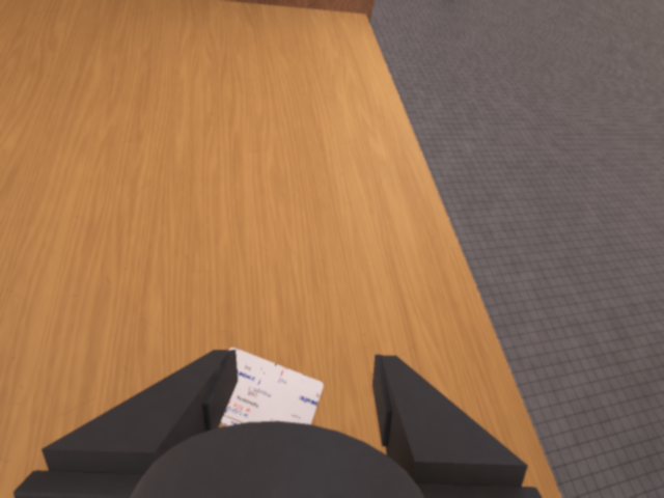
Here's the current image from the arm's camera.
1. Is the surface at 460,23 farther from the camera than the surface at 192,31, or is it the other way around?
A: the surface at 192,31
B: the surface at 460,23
B
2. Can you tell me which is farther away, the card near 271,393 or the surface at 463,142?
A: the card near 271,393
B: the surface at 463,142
B
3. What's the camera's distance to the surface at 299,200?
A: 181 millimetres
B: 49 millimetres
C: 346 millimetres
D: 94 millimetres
C
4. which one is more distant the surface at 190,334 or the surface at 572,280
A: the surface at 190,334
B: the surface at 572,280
B
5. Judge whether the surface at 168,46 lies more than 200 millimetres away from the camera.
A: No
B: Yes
B
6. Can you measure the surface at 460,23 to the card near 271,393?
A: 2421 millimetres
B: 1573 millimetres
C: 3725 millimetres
A
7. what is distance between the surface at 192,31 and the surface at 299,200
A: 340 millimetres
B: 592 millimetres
A
